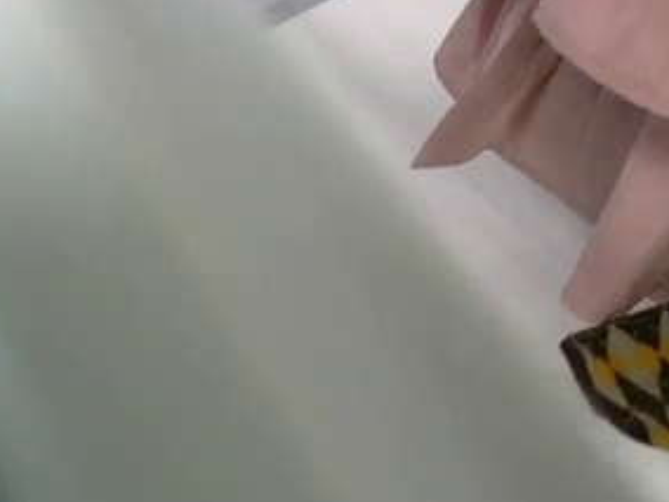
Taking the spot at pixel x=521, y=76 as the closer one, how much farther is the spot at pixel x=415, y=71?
roughly 26.8 cm
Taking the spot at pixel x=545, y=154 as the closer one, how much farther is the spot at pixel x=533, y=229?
roughly 16.1 cm
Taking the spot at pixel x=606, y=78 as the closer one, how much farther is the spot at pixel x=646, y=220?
roughly 4.9 cm
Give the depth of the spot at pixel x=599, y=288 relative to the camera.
roughly 37.1 cm
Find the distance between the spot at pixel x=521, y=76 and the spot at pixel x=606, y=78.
roughly 11.1 cm
